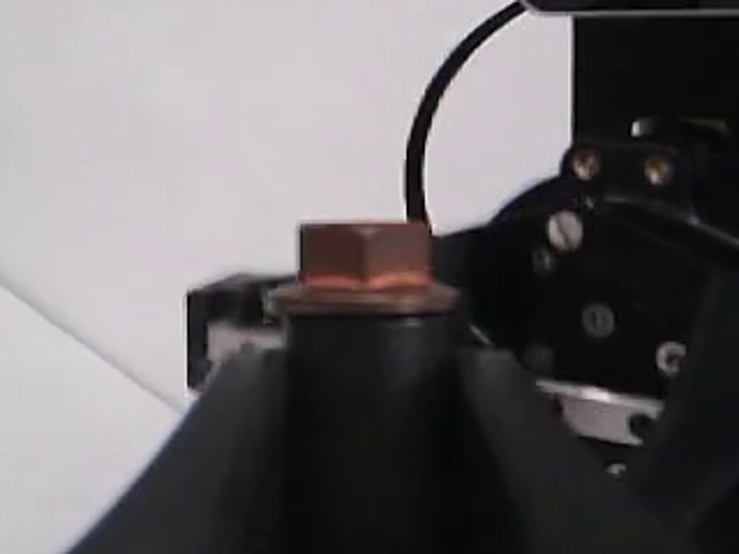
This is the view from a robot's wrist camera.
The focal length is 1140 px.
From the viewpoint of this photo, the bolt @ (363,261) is 11.2cm away.
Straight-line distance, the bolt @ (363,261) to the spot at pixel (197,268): 70.0cm.
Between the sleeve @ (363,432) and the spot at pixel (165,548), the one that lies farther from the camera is the sleeve @ (363,432).
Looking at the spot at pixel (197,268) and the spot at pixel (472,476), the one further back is the spot at pixel (197,268).
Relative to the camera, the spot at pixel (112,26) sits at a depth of 78.3cm.
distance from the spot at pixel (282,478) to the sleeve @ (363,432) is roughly 1.0cm
